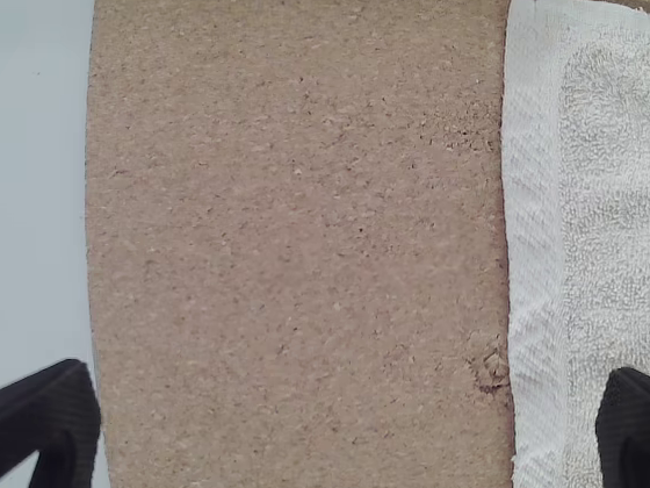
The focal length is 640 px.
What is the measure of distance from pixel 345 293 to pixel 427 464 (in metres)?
0.06

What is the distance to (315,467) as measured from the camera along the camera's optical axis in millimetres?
181

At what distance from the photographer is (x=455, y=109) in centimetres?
18.3

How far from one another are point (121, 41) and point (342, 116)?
0.245ft

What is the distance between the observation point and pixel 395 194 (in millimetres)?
182

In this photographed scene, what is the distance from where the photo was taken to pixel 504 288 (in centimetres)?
18.2

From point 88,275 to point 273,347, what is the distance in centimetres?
6.1

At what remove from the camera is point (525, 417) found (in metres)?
0.18

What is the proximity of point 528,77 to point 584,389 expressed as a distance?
0.10 meters

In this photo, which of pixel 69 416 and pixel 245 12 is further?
pixel 245 12

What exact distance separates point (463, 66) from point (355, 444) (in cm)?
11.7

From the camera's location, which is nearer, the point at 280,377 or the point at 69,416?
the point at 69,416

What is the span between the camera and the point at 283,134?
0.598 feet

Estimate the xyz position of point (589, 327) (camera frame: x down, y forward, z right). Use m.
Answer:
(0.026, 0.182, 0.081)

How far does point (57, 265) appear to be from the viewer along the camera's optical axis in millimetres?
183

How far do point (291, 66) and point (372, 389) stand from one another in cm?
9.7

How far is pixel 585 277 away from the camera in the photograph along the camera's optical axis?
182mm

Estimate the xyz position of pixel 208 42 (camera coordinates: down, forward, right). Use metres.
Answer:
(-0.061, 0.183, -0.036)

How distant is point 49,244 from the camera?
183 millimetres

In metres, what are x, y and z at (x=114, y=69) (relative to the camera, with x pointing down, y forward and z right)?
(-0.054, 0.183, -0.066)
